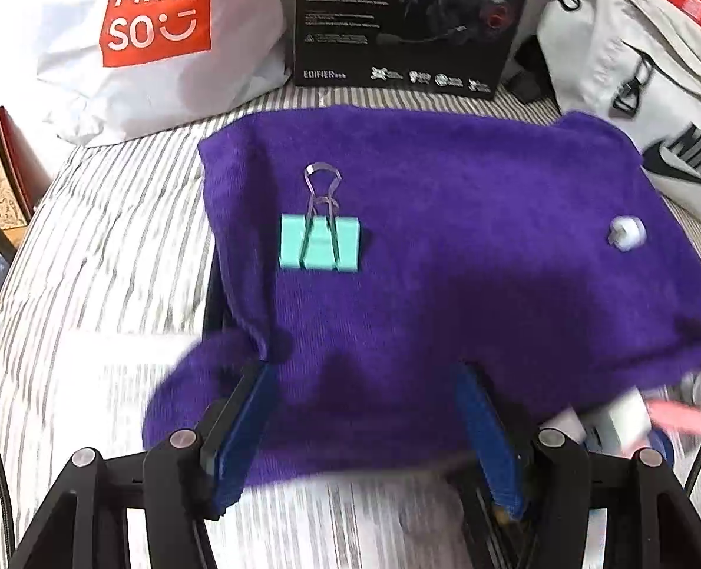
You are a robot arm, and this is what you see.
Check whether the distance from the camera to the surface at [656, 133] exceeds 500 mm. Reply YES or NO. NO
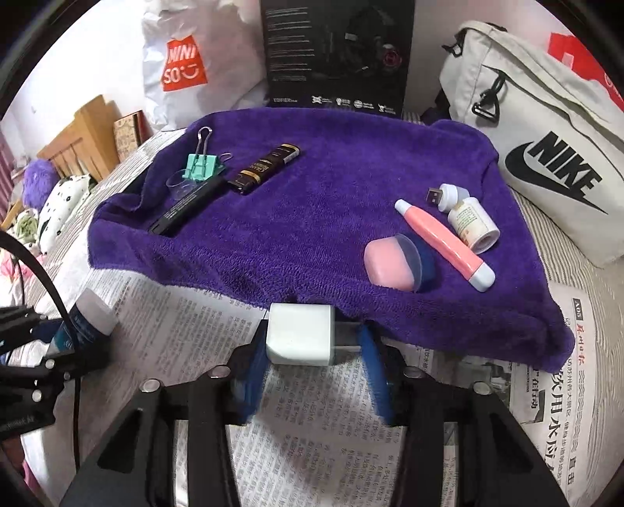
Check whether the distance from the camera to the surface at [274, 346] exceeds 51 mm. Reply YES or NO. YES
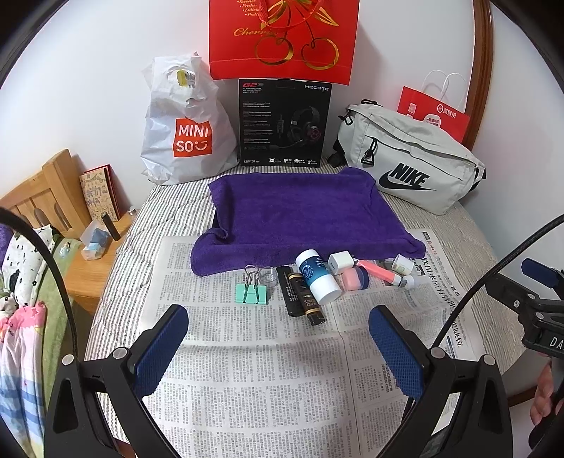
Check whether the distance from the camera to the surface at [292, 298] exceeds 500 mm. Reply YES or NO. NO
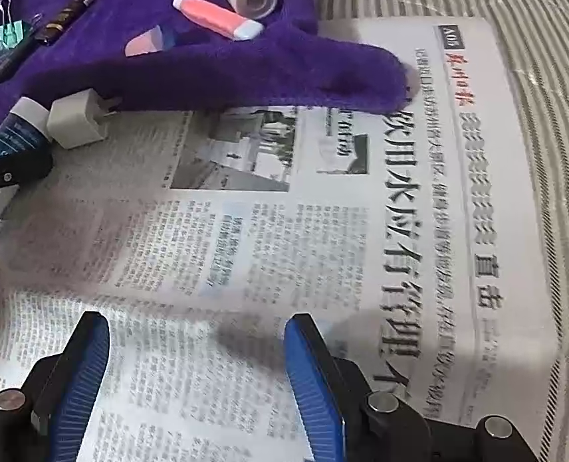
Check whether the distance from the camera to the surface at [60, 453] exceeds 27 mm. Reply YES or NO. YES
